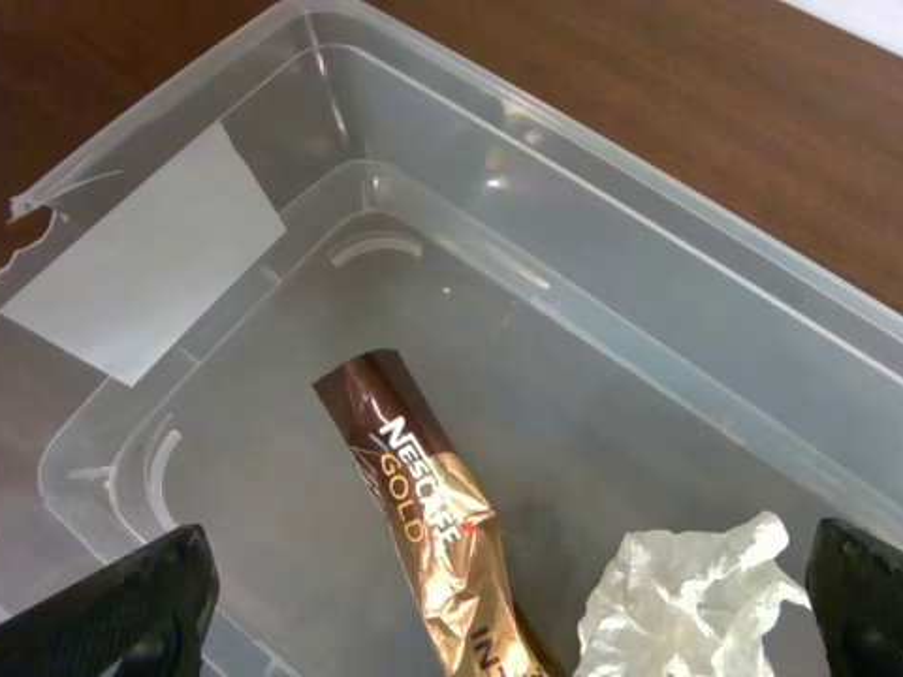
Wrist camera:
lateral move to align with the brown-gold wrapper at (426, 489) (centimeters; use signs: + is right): -3.1
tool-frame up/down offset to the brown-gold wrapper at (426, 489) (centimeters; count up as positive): -6.6
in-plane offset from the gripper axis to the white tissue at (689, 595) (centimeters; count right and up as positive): (5.1, -7.3)
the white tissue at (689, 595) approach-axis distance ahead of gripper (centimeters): 5.7
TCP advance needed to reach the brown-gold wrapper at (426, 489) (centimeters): 9.4
